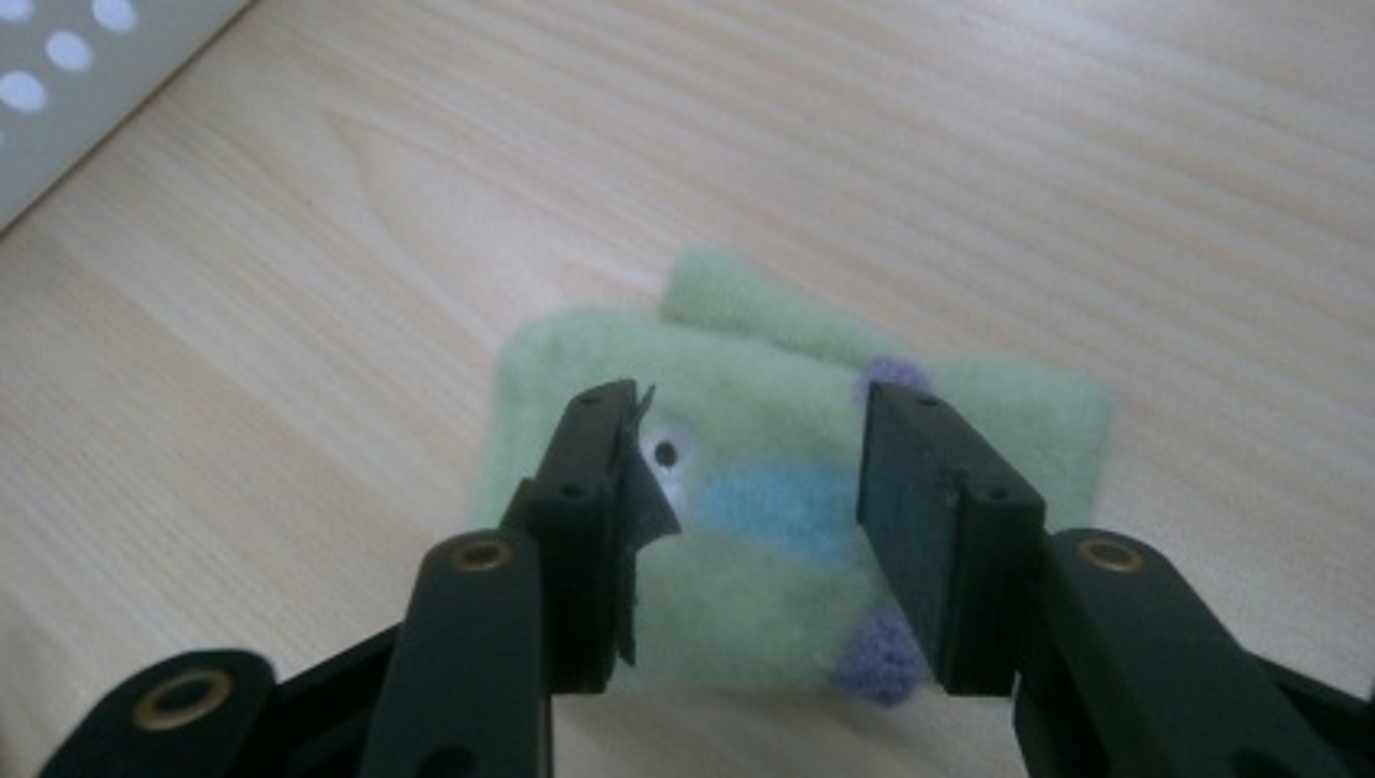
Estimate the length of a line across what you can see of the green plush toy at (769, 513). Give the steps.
True span: about 7.9 cm
Endpoints: (709, 686), (837, 319)
Apparent span = sqrt((837 - 709)^2 + (686 - 319)^2) = 389 px
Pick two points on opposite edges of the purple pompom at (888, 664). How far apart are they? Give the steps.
True span: about 1.3 cm
Endpoints: (854, 641), (916, 683)
Apparent span = sqrt((916 - 854)^2 + (683 - 641)^2) = 75 px
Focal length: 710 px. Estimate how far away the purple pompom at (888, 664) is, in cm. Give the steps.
Distance = focal length * true span / apparent span = 710 * 1.3 / 75 = 12.3 cm
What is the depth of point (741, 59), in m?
0.183
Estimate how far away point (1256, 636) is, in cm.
12.5
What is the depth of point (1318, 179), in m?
0.154
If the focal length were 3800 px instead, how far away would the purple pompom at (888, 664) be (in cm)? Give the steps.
Distance = focal length * true span / apparent span = 3800 * 1.3 / 75 = 65.9 cm
